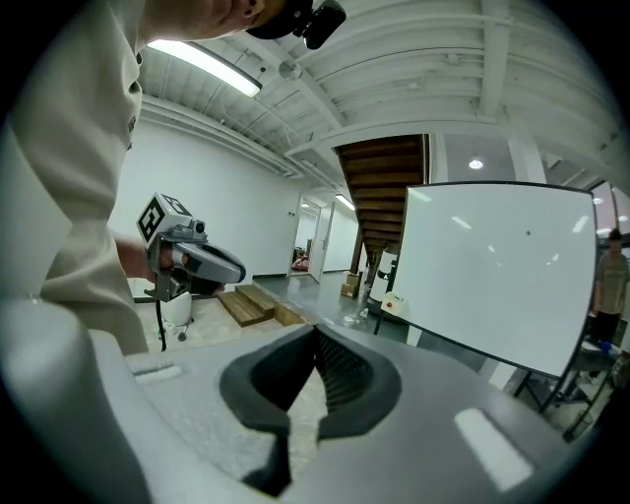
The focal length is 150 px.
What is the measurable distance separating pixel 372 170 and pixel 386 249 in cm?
129.5

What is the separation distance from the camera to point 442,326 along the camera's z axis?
63.0 cm

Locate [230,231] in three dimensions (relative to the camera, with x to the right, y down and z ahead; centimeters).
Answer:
(-145.3, -33.4, 233.0)

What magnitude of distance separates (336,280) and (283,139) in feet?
11.80

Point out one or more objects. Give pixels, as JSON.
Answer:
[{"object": "board", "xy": [501, 272]}]

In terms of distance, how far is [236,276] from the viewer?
184 mm

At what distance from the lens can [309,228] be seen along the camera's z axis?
4.45m

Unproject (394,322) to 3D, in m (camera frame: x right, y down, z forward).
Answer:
(1.135, 1.031, 1.891)

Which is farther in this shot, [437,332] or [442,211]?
[442,211]

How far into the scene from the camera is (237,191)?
90.10 inches

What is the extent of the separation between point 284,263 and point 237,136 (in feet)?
8.78

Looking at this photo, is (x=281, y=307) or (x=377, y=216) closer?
(x=281, y=307)

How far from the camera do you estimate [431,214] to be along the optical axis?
76.8 cm

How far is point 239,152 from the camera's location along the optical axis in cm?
200.3

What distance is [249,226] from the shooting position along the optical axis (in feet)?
8.55

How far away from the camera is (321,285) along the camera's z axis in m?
3.37

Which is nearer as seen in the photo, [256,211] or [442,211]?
[442,211]

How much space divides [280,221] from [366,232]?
199.8cm
